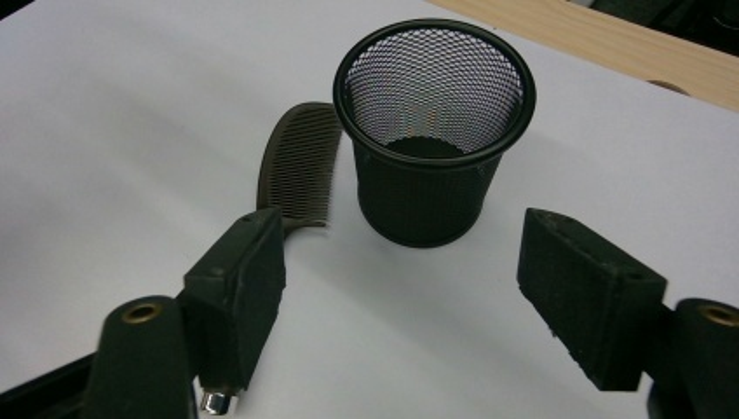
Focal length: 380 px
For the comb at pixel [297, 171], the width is 49 mm.
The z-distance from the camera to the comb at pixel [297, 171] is 263 mm.
